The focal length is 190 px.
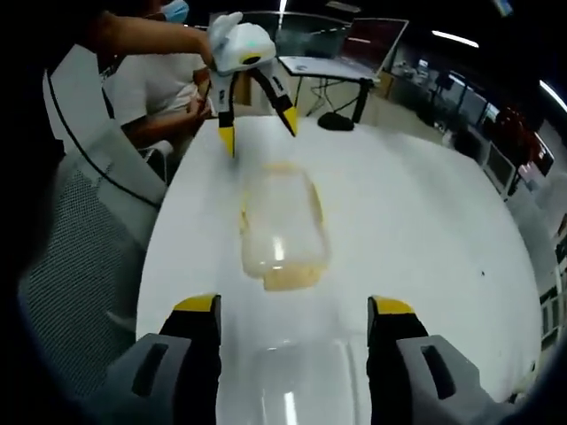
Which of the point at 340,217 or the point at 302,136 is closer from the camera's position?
the point at 340,217

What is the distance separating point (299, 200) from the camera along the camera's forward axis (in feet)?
0.912

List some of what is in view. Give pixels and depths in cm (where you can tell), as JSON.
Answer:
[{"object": "lid", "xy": [288, 390]}, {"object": "container", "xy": [282, 227], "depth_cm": 24.7}, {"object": "seated person", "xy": [164, 84], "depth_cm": 44.9}]

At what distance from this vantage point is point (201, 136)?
0.378 m

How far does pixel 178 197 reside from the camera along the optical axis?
0.860 feet

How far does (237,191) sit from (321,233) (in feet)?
0.457

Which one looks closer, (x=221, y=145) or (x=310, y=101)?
(x=221, y=145)

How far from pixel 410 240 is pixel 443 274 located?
0.086 m

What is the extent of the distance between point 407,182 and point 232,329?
1.326ft

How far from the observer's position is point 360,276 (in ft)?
0.698

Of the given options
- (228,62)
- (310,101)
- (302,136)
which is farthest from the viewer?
(310,101)

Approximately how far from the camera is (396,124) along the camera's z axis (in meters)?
2.562

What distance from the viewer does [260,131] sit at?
0.401 metres

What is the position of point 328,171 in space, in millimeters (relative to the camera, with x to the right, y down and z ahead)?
(67, -80, 329)

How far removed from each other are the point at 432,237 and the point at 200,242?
1.201ft

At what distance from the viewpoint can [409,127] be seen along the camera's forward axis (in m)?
2.654

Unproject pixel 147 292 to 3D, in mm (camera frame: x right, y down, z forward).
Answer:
(-179, 96, 168)

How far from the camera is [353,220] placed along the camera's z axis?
0.266 metres
